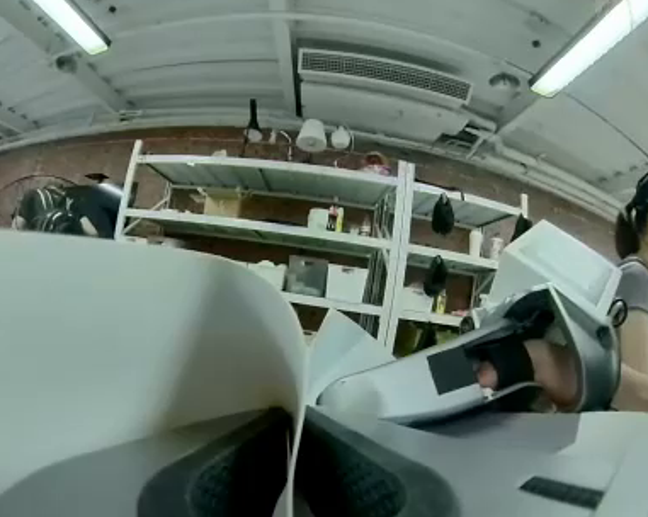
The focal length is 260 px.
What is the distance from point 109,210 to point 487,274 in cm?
350.0

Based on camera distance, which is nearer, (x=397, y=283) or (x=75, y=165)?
(x=397, y=283)

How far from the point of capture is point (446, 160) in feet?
8.274

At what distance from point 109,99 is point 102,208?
1.352 metres

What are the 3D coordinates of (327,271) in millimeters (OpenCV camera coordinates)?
(24, 86, 1735)

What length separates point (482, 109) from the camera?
2.122 m

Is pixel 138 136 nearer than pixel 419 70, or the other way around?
pixel 419 70

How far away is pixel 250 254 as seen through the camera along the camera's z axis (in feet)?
7.228

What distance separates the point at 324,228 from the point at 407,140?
1337 millimetres

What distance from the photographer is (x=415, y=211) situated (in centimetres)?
224.7

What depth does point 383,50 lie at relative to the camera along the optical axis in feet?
5.525

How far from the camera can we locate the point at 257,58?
185.8 centimetres

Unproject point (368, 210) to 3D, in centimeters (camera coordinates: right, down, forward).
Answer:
(40.9, -44.6, 236.6)

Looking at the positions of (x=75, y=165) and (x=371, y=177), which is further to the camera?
(x=75, y=165)

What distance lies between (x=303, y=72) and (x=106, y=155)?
7.858ft

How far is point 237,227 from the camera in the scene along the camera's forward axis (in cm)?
163.1

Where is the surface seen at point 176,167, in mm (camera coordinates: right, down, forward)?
(-1125, -732, 1748)

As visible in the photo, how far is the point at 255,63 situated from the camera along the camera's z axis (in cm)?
191.8

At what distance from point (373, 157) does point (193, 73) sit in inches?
74.05

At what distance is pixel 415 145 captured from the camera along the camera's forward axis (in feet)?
7.856

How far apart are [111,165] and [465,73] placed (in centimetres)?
355.3
